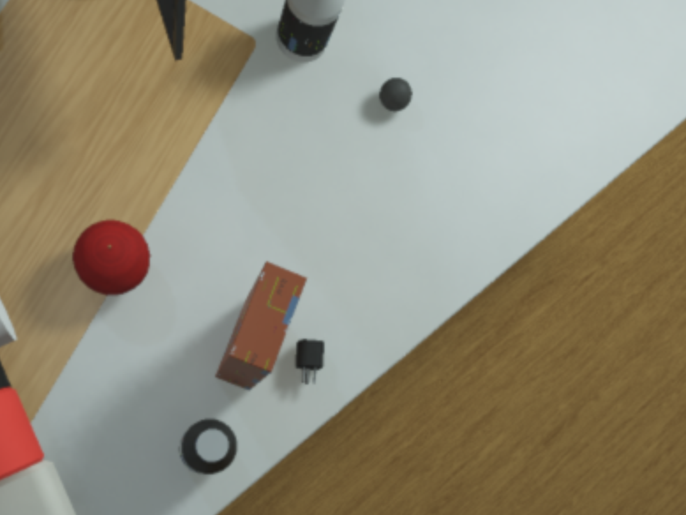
The estimated distance from the ball at (395,94) to the bottle at (208,447) is 48.0 cm.
The ball at (395,94) is at a depth of 98.6 cm.
The bottle at (208,447) has a depth from the camera of 74.3 cm.
The spot at (492,115) has a depth from the camera of 105.2 cm.
Of the spot at (475,73) and the spot at (672,427), the one with the larger depth is the spot at (672,427).
The photo places the spot at (23,374) at a depth of 84.3 cm.
